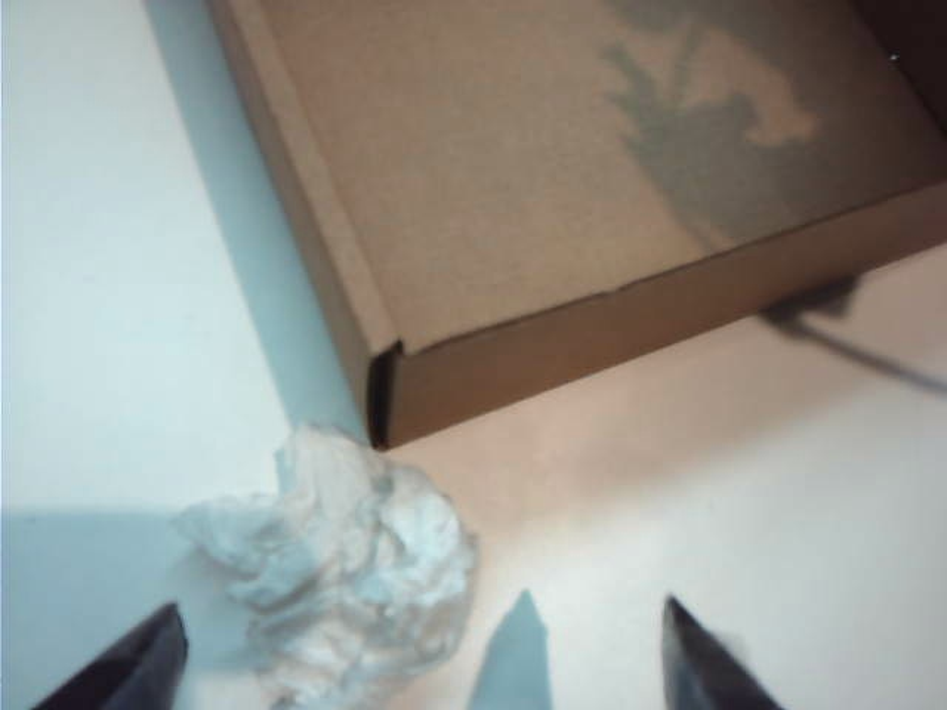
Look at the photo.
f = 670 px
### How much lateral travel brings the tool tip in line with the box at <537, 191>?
right 22 millimetres

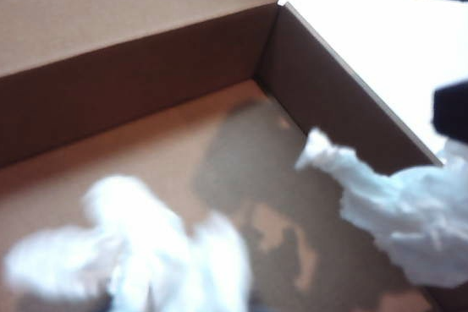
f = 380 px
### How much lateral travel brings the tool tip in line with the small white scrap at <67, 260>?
left 66 millimetres

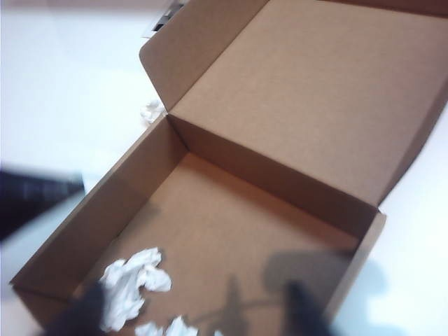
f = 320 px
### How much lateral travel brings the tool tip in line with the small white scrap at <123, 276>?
left 77 millimetres

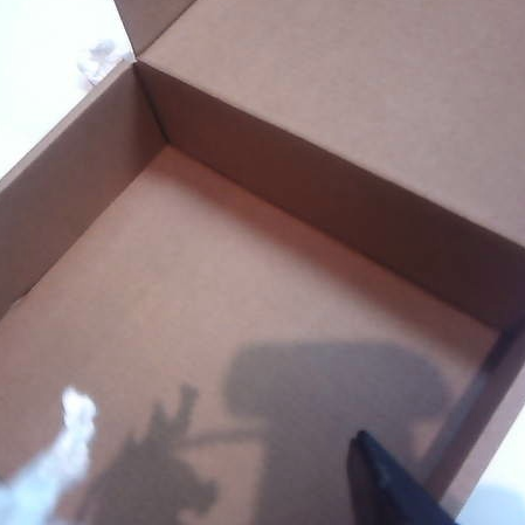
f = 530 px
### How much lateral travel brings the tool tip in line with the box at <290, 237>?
right 46 millimetres

